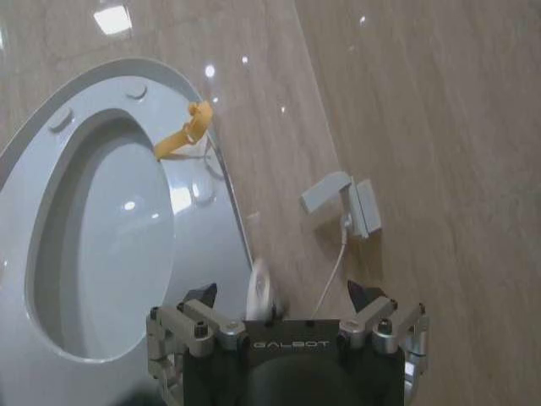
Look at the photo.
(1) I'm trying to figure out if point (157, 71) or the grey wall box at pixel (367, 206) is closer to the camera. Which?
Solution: Going with point (157, 71).
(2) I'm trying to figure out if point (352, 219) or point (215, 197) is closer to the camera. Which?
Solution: Going with point (215, 197).
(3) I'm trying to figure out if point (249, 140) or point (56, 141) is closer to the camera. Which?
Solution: Going with point (56, 141).
